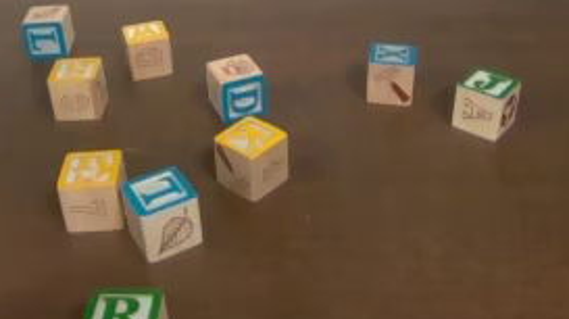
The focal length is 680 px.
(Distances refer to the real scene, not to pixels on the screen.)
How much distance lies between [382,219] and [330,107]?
0.369ft

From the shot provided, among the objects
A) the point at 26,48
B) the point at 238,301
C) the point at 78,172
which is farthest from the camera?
the point at 26,48

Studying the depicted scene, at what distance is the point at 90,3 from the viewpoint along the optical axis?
0.602m

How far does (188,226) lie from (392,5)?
33.2cm

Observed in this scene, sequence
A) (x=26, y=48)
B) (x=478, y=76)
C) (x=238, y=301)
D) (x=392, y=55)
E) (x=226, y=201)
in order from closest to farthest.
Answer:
(x=238, y=301) < (x=226, y=201) < (x=478, y=76) < (x=392, y=55) < (x=26, y=48)

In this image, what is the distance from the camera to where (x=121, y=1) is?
1.986 ft

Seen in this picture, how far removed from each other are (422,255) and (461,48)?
22.9cm

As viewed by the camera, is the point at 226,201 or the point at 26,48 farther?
the point at 26,48

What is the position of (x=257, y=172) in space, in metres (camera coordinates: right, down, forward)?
(-0.015, 0.006, 0.372)

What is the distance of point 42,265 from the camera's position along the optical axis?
34.5 centimetres

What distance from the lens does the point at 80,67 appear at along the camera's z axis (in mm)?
439

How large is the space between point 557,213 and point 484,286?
0.236 ft

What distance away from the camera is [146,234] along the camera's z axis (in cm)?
33.4

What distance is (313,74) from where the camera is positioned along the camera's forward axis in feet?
1.618

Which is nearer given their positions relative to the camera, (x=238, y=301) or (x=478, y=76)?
(x=238, y=301)

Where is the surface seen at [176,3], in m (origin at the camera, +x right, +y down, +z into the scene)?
(-0.098, -0.141, 0.599)

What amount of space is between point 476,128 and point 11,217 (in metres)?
0.279

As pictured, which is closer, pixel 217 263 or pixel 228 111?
pixel 217 263

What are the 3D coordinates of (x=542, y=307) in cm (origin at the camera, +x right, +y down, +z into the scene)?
(11.7, 6.6, 32.0)

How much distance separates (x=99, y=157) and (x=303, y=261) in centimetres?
12.1

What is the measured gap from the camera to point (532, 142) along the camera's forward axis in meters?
0.423

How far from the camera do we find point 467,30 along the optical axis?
21.54 inches

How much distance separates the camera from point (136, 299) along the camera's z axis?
28.5cm
